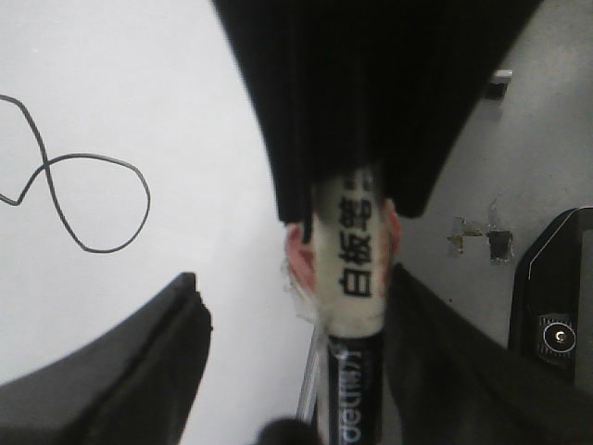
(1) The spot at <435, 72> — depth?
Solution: The distance from the camera to the spot at <435, 72> is 7.2cm.
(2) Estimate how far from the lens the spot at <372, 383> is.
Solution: Measured from the camera, the spot at <372, 383> is 10.3cm away.
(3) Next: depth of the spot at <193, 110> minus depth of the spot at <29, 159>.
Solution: Depth-wise, the spot at <193, 110> exceeds the spot at <29, 159> by 6.6cm.
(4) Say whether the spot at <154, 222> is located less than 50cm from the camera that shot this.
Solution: Yes
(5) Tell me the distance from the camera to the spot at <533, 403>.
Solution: Along the camera's viewing axis, the spot at <533, 403> is 6.6cm out.
